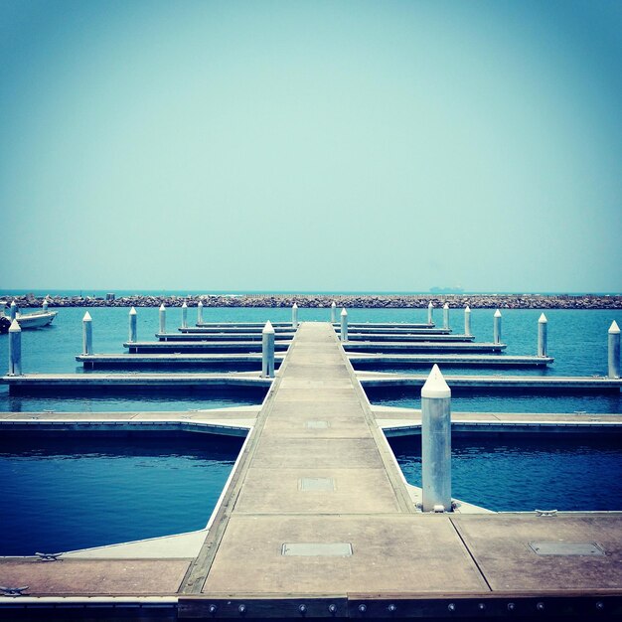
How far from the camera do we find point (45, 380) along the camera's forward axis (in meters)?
20.1

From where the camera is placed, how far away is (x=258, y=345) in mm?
28297

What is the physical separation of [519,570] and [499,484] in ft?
20.2

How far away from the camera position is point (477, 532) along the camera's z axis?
6.50 metres

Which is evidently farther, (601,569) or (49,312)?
(49,312)

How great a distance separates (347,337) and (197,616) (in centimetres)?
2315

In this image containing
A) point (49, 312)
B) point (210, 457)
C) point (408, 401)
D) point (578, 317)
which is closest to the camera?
point (210, 457)

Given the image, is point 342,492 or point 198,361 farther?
point 198,361

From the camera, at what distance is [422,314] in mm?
74812

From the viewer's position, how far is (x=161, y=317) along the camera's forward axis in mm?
32781

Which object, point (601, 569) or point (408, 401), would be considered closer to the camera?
point (601, 569)

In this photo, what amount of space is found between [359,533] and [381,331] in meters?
29.3

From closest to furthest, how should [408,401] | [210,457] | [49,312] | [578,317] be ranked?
[210,457]
[408,401]
[49,312]
[578,317]

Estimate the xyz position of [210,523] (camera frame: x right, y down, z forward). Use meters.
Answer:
(-1.11, 2.33, 7.36)

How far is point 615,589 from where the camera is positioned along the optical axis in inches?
206

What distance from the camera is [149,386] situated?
19.8 metres

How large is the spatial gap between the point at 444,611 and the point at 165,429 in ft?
30.7

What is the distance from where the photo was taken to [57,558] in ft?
20.2

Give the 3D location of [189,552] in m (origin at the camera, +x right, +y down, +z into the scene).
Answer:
(-1.24, 2.46, 6.81)

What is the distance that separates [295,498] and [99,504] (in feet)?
14.2

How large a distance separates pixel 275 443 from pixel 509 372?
684 inches

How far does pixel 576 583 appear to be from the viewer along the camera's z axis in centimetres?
535

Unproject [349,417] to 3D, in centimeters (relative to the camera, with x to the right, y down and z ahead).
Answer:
(70, 196, 1228)
